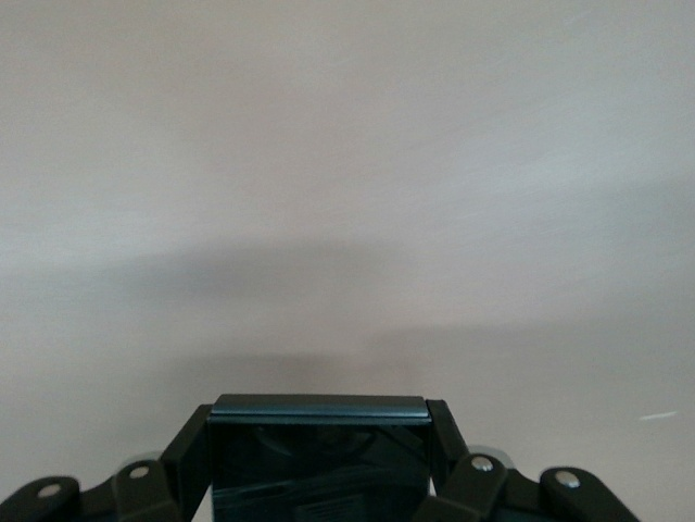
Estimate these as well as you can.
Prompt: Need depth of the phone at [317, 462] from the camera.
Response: About 133 millimetres.

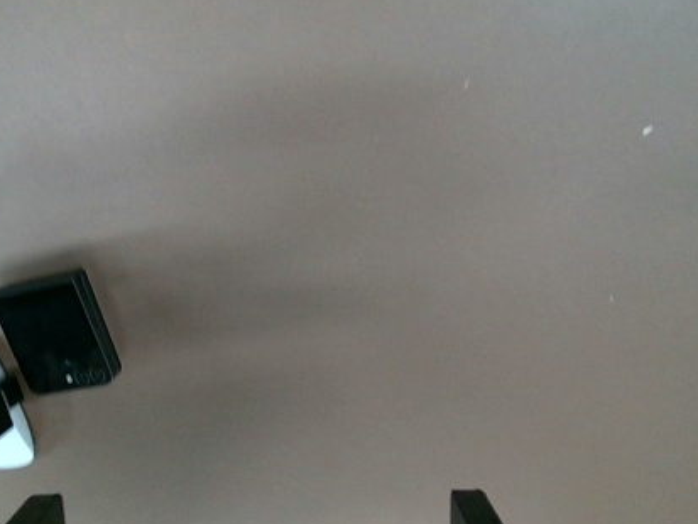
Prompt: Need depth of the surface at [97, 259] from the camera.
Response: About 428 millimetres.

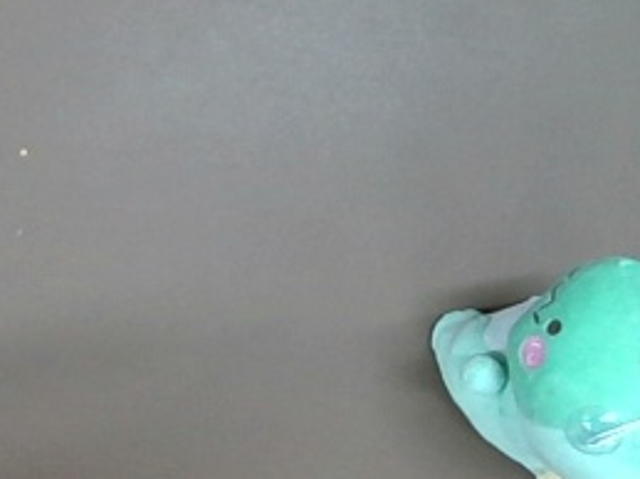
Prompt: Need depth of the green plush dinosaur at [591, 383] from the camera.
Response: About 490 millimetres.

